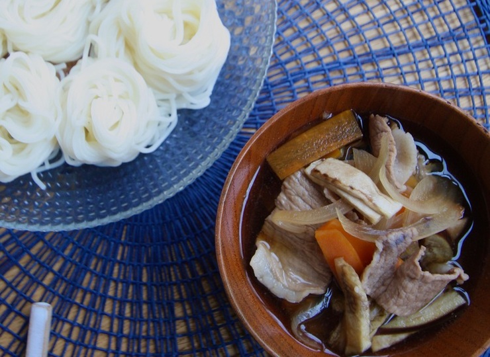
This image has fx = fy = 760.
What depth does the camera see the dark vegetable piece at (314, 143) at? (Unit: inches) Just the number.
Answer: 12.8
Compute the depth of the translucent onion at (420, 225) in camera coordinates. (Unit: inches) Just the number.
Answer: 12.1
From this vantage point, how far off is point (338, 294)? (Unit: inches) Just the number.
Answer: 12.6
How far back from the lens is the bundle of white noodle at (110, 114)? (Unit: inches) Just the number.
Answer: 13.7
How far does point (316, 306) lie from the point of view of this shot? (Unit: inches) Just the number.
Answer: 12.5
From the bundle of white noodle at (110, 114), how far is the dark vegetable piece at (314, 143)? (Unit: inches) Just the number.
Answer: 3.7
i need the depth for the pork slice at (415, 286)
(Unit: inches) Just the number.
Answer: 12.0
